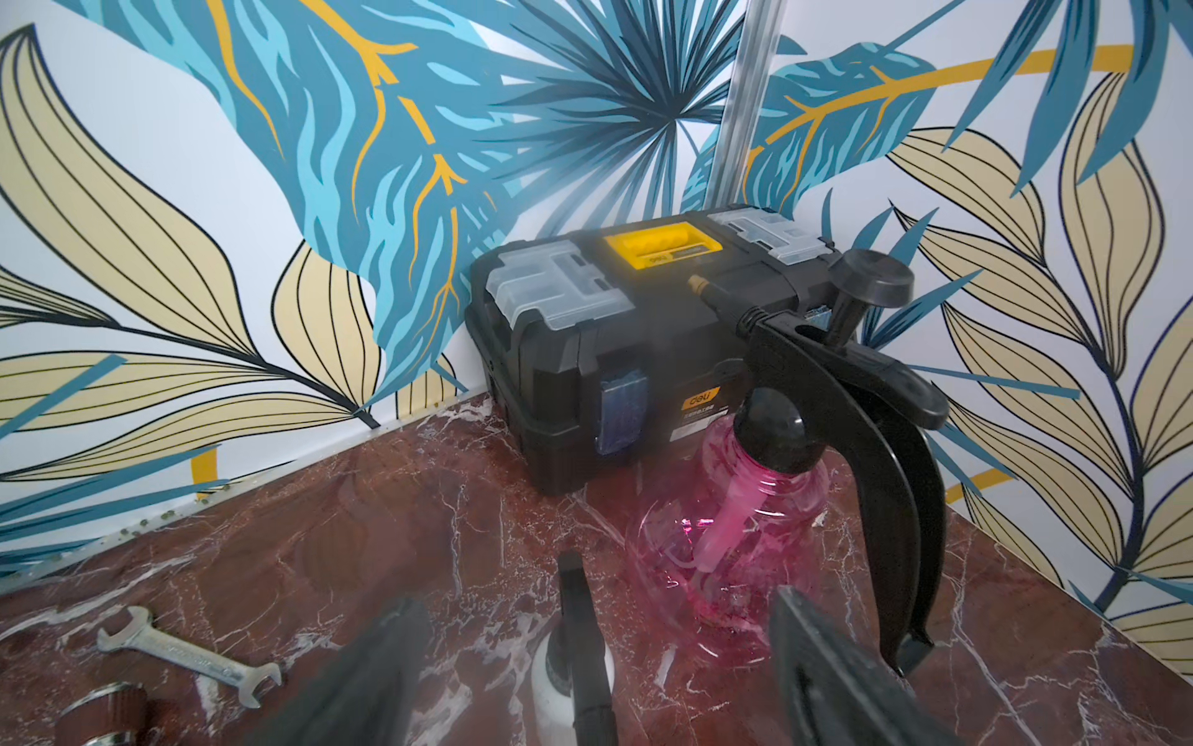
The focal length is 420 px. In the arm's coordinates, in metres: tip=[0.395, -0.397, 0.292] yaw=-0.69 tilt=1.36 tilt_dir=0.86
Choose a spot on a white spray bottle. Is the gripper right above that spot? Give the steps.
White spray bottle: at (571, 671)
Where the gripper would land: (570, 727)
Error right in the picture ≈ 0.000 m
Error up in the picture ≈ 0.018 m
Picture right, in the arm's axes = (cos(yaw), sin(yaw)) = (cos(-0.69), sin(-0.69)) = (0.771, -0.637)
Picture up, in the arm's axes = (-sin(yaw), cos(yaw)) = (0.637, 0.771)
Move = error right * picture right + error up * picture up = 0.000 * (0.771, -0.637) + 0.018 * (0.637, 0.771) = (0.011, 0.014) m
New position = tip + move = (0.395, -0.397) + (0.011, 0.014) = (0.406, -0.383) m
Distance to move = sqrt(0.011^2 + 0.014^2) = 0.018 m
Lined up (within 0.02 m)? 0.018 < 0.02, so yes
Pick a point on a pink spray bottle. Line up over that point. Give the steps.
Pink spray bottle: at (729, 518)
Where the gripper would land: (570, 727)
Error right in the picture ≈ 0.100 m
Error up in the picture ≈ 0.112 m
Picture right, in the arm's axes = (cos(yaw), sin(yaw)) = (cos(-0.69), sin(-0.69)) = (0.771, -0.637)
Picture up, in the arm's axes = (-sin(yaw), cos(yaw)) = (0.637, 0.771)
Move = error right * picture right + error up * picture up = 0.100 * (0.771, -0.637) + 0.112 * (0.637, 0.771) = (0.148, 0.023) m
New position = tip + move = (0.395, -0.397) + (0.148, 0.023) = (0.543, -0.374) m
Distance to move = sqrt(0.148^2 + 0.023^2) = 0.150 m
Already lined up (within 0.02 m)? 0.150 >= 0.02, so no
